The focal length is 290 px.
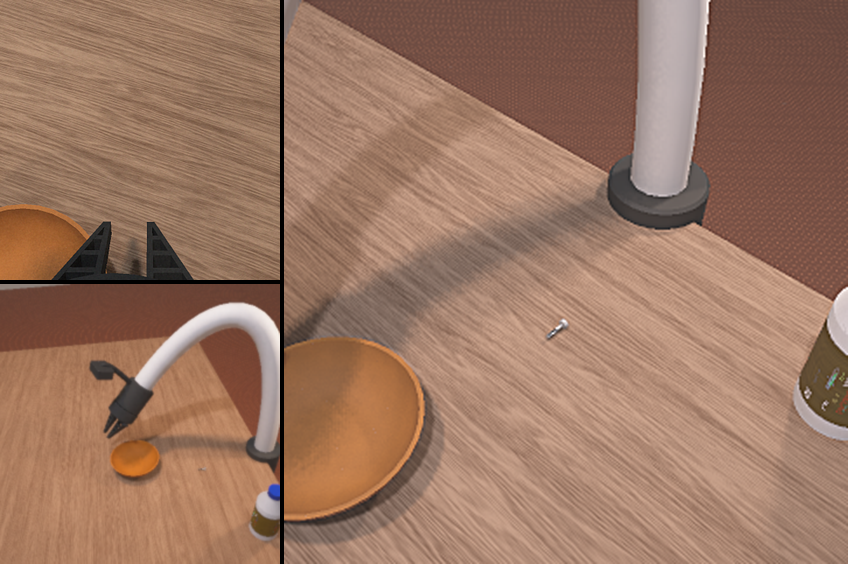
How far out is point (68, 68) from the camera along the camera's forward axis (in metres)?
0.284

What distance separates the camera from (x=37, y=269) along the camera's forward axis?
218 mm

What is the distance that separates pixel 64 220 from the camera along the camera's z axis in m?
0.205

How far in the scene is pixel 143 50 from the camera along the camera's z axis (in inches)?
11.41

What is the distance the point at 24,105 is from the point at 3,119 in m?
0.022

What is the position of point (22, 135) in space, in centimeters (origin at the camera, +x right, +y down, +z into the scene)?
(-10.3, -0.3, 26.1)

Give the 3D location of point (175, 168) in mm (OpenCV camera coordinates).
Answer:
(30, 24, 247)

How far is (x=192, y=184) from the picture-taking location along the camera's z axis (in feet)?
0.794

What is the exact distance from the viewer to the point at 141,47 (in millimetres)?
291

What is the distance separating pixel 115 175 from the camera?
24.6 cm

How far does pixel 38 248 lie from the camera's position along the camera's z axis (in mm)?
223

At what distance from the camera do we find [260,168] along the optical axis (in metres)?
0.245

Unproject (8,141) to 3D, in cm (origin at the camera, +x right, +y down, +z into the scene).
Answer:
(-11.4, 0.1, 25.9)
